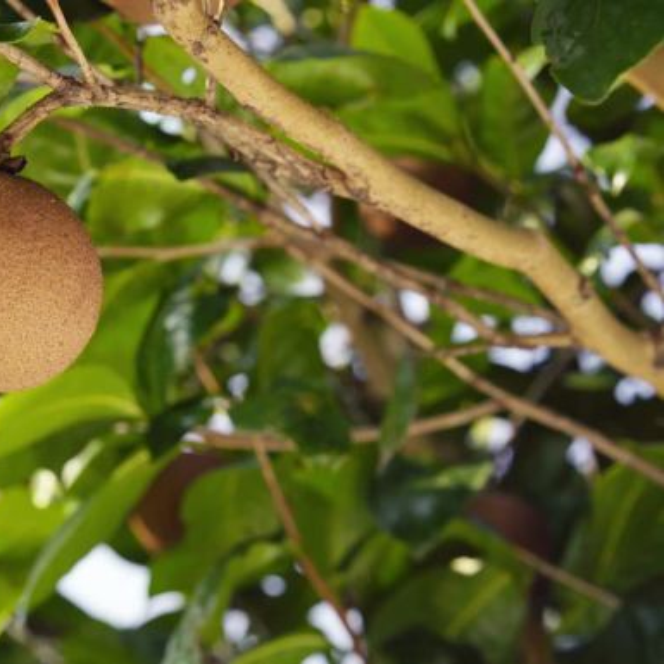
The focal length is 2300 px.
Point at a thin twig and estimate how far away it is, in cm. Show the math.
Pixel: (359, 432)
Edges: (194, 432), (501, 407)
Size in the image = √((501 − 194)² + (432 − 407)²) = 308 px
Real size ≈ 11.4 cm
Distance = focal length × real size ÷ size in the image = 2300 × 11.4 ÷ 308 = 85.1 cm
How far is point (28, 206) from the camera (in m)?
0.58
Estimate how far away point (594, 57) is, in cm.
59.4
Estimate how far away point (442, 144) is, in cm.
93.5
